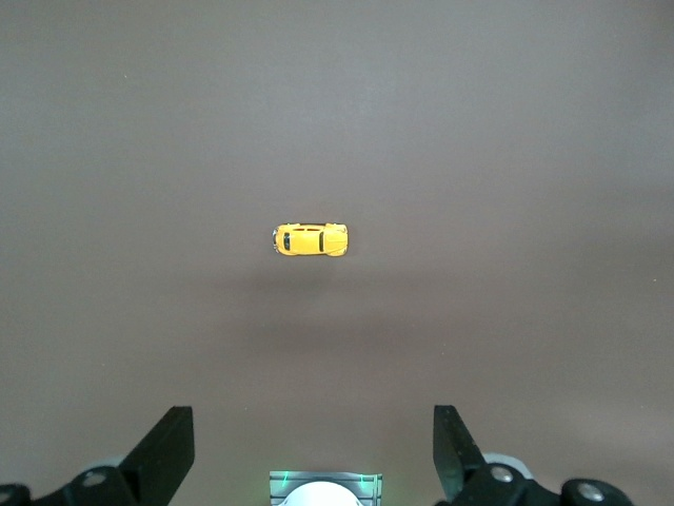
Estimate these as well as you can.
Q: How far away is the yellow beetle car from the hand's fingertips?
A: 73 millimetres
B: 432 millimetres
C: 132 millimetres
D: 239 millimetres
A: B
